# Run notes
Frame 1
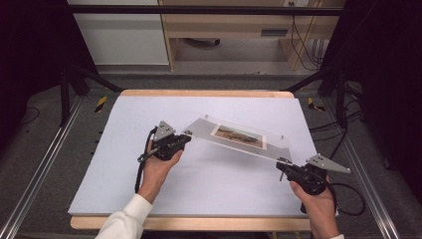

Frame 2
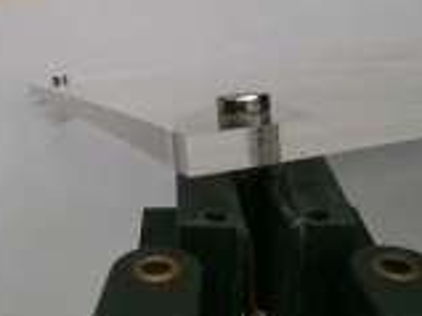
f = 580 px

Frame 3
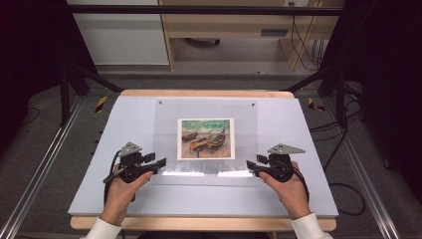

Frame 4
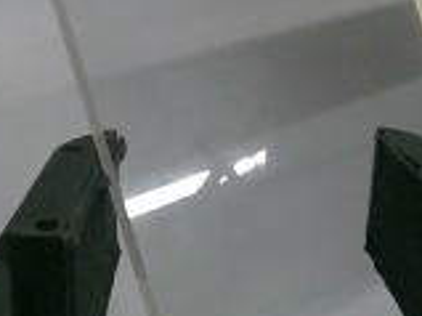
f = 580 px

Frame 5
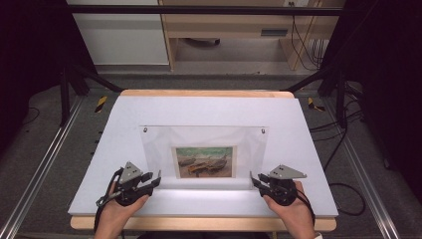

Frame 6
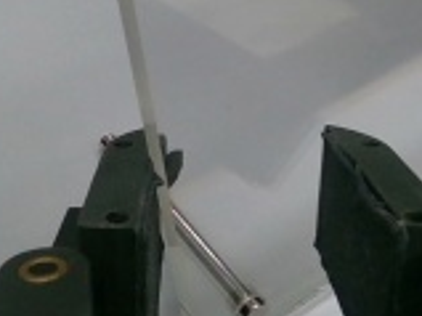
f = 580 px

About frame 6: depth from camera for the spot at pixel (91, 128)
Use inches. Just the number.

6.8

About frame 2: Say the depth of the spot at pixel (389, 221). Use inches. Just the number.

10.3

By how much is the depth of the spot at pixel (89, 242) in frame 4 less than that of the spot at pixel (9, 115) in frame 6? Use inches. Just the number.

3.7

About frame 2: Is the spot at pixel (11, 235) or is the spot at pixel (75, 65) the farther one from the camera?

spot at pixel (75, 65)

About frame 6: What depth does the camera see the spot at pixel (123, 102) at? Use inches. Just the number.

7.0

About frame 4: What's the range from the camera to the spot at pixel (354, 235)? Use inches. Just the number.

7.8

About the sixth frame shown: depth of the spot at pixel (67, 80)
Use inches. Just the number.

7.2

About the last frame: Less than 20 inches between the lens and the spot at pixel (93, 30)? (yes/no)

Yes.

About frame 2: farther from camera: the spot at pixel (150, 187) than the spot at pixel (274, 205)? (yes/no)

Yes.

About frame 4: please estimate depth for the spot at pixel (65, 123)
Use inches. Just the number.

7.5

